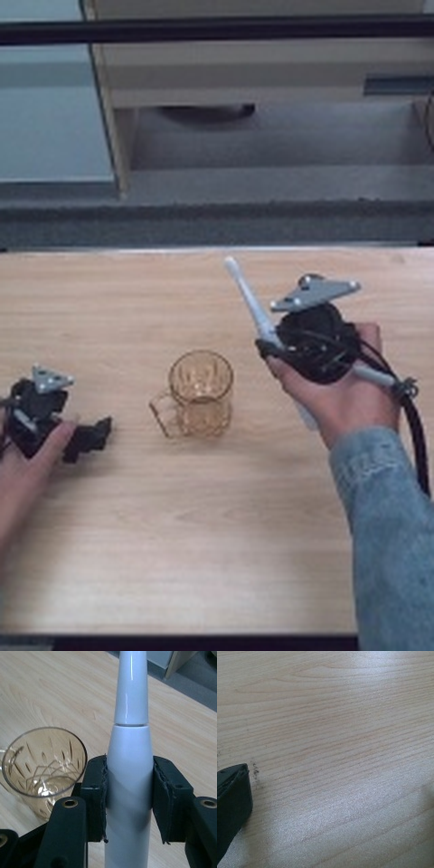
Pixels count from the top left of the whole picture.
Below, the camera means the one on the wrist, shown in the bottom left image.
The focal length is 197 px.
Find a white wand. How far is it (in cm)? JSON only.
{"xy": [128, 750], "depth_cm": 8.5}
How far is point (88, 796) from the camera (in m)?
0.074
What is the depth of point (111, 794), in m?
0.093
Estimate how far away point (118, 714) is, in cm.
8.5
